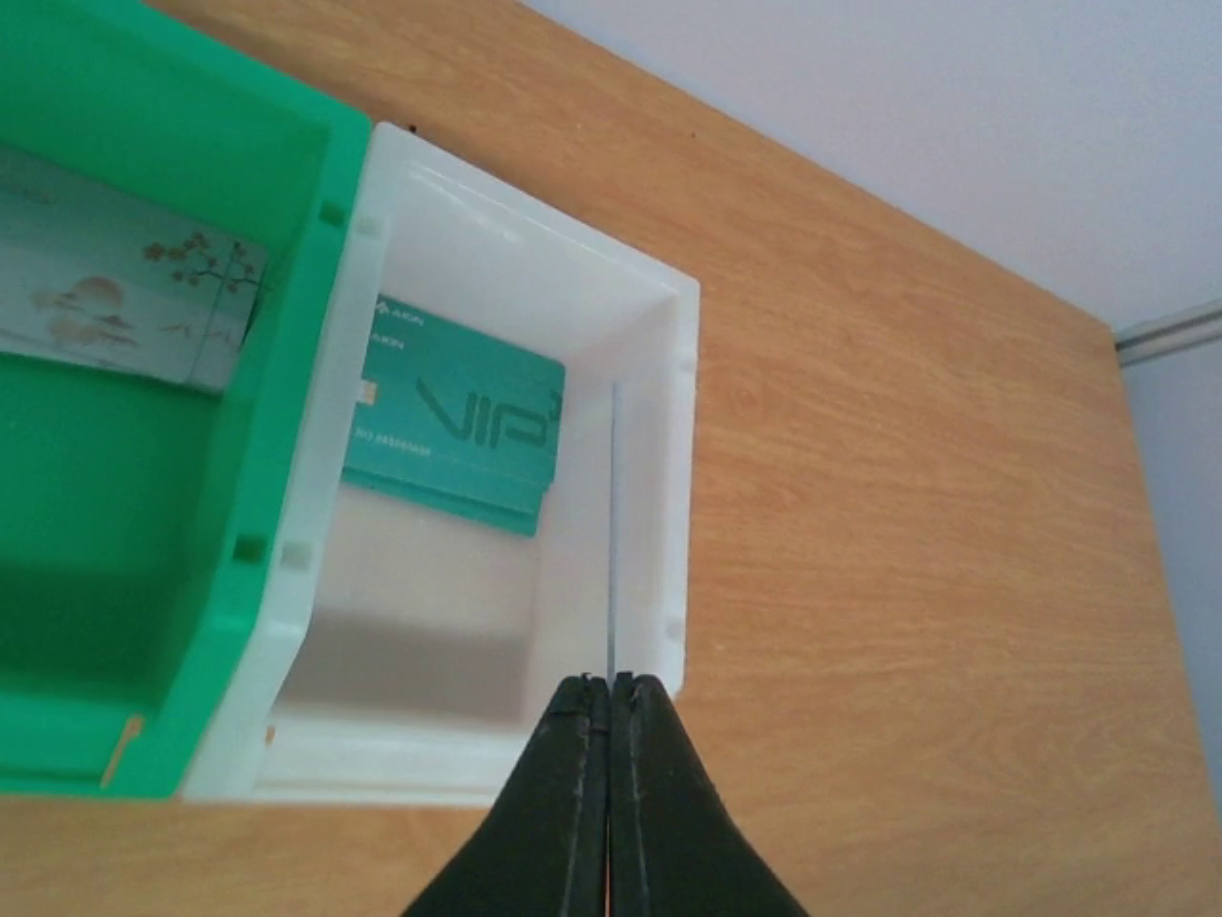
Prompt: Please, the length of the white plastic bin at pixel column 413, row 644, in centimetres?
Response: 18.2 centimetres

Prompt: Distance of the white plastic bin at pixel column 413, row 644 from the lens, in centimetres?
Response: 25.6 centimetres

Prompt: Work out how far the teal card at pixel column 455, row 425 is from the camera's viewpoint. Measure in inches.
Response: 11.0 inches

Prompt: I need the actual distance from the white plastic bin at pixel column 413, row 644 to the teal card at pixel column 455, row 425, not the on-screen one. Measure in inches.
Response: 3.2 inches

